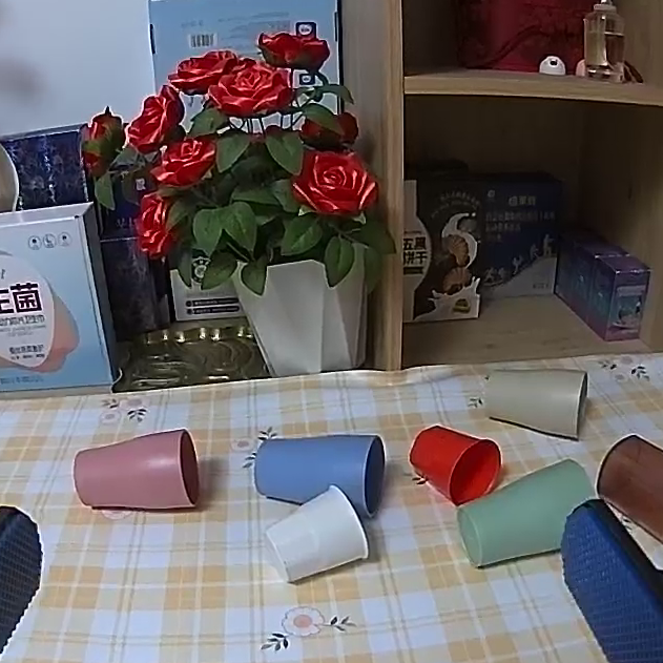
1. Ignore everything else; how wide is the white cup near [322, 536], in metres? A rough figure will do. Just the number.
0.07
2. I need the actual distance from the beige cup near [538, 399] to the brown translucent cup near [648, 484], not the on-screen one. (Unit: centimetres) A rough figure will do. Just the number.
17
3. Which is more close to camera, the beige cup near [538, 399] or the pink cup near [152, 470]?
pink cup
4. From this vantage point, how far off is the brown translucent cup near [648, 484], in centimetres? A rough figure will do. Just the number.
48
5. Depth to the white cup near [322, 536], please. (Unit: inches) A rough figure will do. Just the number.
19
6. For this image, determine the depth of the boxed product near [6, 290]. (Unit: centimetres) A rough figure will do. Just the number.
77
